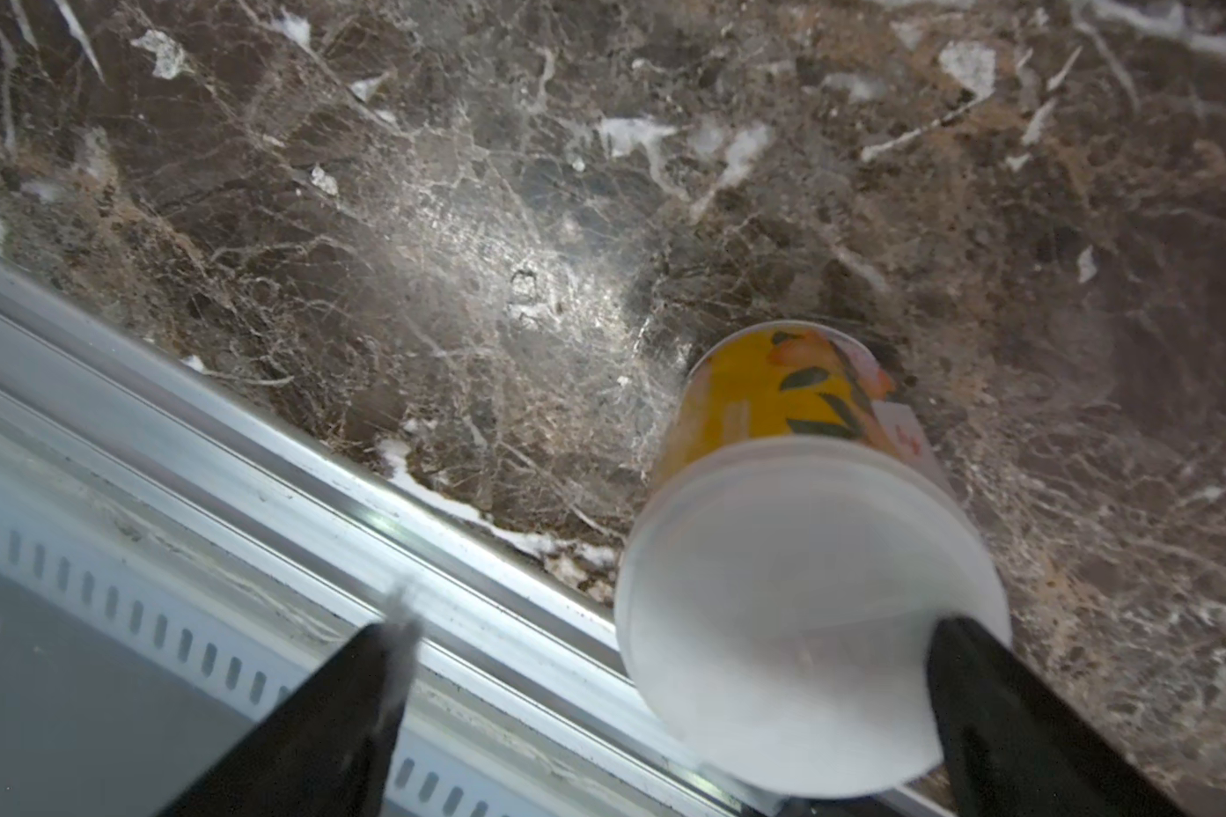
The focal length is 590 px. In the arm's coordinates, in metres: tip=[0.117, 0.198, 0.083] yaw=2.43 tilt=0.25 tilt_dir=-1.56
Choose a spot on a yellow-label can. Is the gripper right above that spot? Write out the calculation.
Yellow-label can: pixel (792, 395)
Going straight down, the gripper lands at: (672, 626)
Gap right in the picture ≈ 0.019 m
Gap up in the picture ≈ 0.031 m
Picture right, in the arm's axes = (cos(yaw), sin(yaw)) = (cos(2.43), sin(2.43)) = (-0.757, 0.653)
Picture up, in the arm's axes = (-sin(yaw), cos(yaw)) = (-0.653, -0.757)
Move = gap right · picture right + gap up · picture up = 0.019 · (-0.757, 0.653) + 0.031 · (-0.653, -0.757) = (-0.035, -0.011) m
Target = tip + move = (0.117, 0.198) + (-0.035, -0.011) = (0.082, 0.187) m
Length of the move = √((-0.035)² + (-0.011)²) = 0.037 m
Lined up (within 0.02 m)? 0.037 ≥ 0.02, so no
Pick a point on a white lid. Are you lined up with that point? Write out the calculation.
White lid: pixel (801, 615)
Going straight down, the gripper lands at: (672, 626)
Gap right in the picture ≈ 0.022 m
Gap up in the picture ≈ 0.004 m
Picture right, in the arm's axes = (cos(yaw), sin(yaw)) = (cos(2.43), sin(2.43)) = (-0.757, 0.653)
Picture up, in the arm's axes = (-sin(yaw), cos(yaw)) = (-0.653, -0.757)
Move = gap right · picture right + gap up · picture up = 0.022 · (-0.757, 0.653) + 0.004 · (-0.653, -0.757) = (-0.019, 0.011) m
Target = tip + move = (0.117, 0.198) + (-0.019, 0.011) = (0.098, 0.209) m
Length of the move = √((-0.019)² + 0.011²) = 0.022 m
Lined up (within 0.02 m)? 0.022 ≥ 0.02, so no
